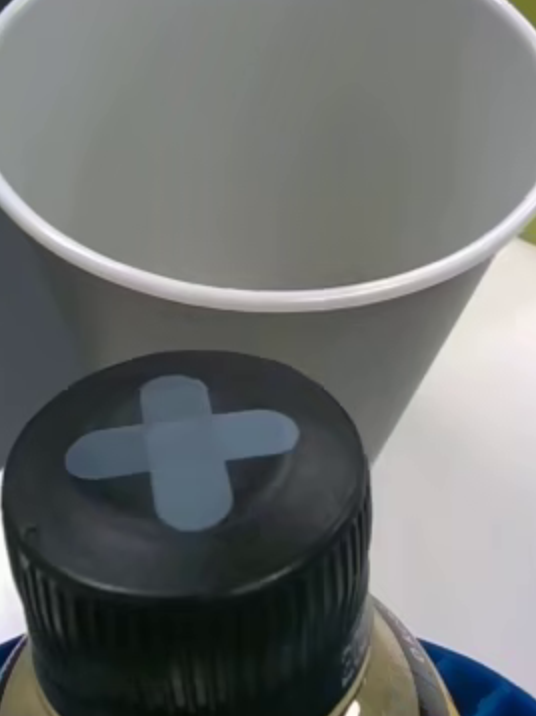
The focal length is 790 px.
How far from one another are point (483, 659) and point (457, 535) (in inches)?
2.60

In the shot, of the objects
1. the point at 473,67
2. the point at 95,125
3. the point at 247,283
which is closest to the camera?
the point at 473,67

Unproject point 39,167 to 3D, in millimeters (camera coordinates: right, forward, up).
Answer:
(-95, 325, 79)

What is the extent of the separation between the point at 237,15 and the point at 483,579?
302mm

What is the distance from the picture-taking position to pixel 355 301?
0.219 metres

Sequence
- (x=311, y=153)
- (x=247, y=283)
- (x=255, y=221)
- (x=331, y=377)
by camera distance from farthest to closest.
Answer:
(x=247, y=283) → (x=255, y=221) → (x=311, y=153) → (x=331, y=377)

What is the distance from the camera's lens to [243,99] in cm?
39.2

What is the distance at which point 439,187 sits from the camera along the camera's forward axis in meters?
0.368

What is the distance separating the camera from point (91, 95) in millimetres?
347

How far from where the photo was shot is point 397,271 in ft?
1.381

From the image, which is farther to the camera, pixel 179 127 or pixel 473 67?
pixel 179 127

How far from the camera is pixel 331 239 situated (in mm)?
451

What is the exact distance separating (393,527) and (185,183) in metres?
0.216

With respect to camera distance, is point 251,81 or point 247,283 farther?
point 247,283

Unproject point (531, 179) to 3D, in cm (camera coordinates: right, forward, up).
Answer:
(8.7, 26.9, 5.9)

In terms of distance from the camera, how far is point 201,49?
36.7 cm

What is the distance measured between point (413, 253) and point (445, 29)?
0.357 feet

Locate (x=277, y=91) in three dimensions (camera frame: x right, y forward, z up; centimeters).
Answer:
(0.4, 38.8, 13.0)

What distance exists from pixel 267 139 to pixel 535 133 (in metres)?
0.162

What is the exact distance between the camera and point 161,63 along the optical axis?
36.3 cm

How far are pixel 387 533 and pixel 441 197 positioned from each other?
0.178 m

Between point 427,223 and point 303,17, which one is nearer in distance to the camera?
point 303,17

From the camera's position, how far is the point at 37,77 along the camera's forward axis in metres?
0.311
